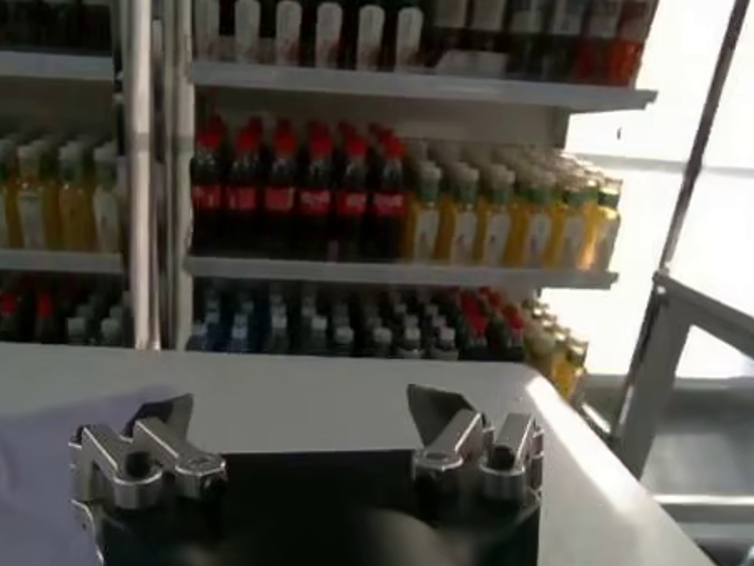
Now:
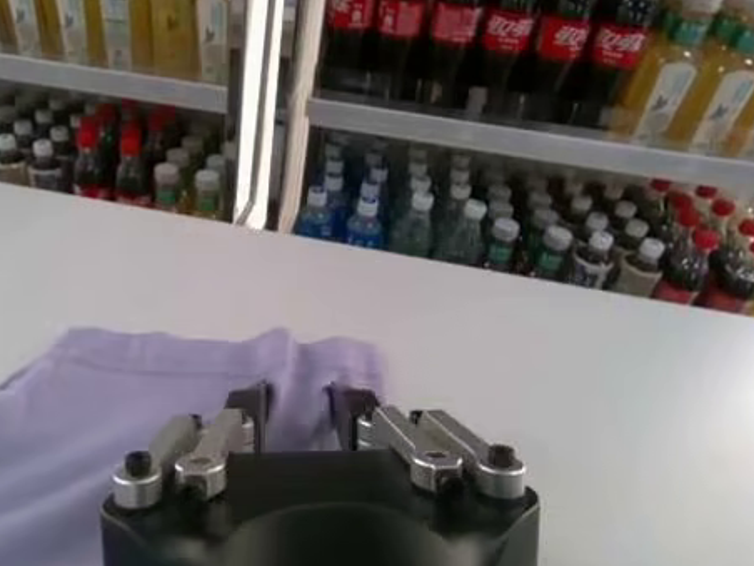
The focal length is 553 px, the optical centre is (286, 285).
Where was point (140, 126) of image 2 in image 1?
[51, 290]
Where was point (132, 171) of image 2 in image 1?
[48, 327]
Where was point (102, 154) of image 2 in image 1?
[20, 315]
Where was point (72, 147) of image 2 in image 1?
out of view
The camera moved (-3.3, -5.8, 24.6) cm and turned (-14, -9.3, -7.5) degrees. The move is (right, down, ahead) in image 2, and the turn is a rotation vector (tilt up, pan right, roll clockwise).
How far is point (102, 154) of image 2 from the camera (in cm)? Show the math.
Same point in image 1: (20, 315)
Lens distortion: small
With the camera's turn undone = (20, 315) rotated by (14, 9.3, 7.5) degrees = (126, 153)
Parallax in x = 126 − 102 = 24 px
Pixels from centre = 126 − 286 = -160 px
Depth = (focal length × move right − pixels from centre × move ahead) / parallax = (553 × (-3.3) − (-160) × 24.6) / 24 = (-1824.9 − (-3936)) / 24 = 2111.1 / 24 = 88.0 cm
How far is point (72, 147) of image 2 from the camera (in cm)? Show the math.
Same point in image 1: out of view, so can't triangulate
Depth by eye ≈ 91.8 cm
